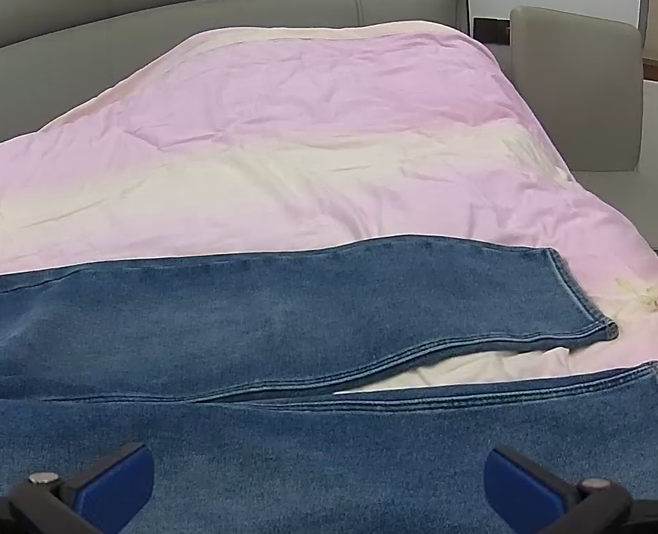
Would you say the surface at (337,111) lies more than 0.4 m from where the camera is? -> yes
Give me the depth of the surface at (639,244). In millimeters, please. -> That's 609 mm.
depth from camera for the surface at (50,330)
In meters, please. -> The camera is 0.495 m from the surface at (50,330).
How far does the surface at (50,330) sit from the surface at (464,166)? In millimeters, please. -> Straight line: 608 mm.
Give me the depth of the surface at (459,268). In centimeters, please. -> About 56.1 cm from the camera.
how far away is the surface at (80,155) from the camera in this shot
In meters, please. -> The depth is 0.924 m.
